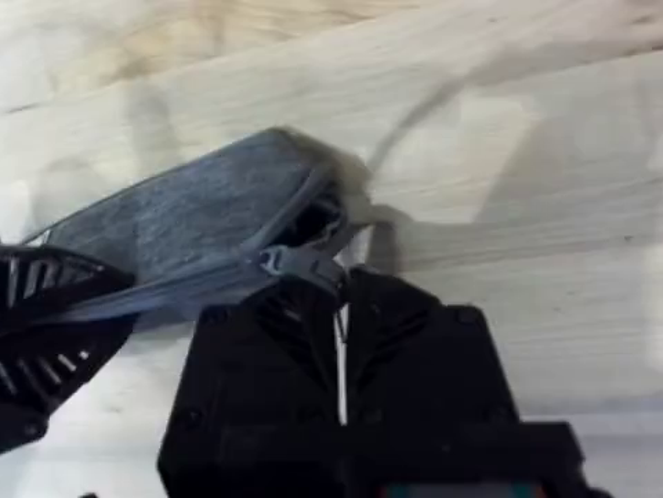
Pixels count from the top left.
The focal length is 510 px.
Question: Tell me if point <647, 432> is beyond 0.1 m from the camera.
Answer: Yes.

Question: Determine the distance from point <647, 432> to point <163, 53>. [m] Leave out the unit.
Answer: 0.340

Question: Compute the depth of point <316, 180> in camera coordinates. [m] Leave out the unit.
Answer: 0.249

